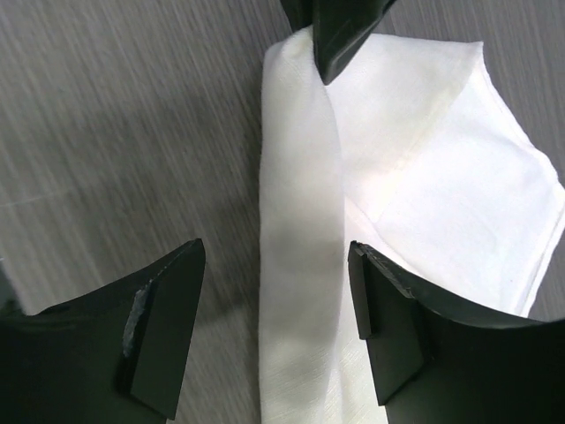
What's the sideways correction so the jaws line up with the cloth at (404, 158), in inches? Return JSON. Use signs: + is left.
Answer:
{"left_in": -3.1}
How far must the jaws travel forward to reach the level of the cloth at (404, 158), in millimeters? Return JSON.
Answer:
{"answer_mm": 82}
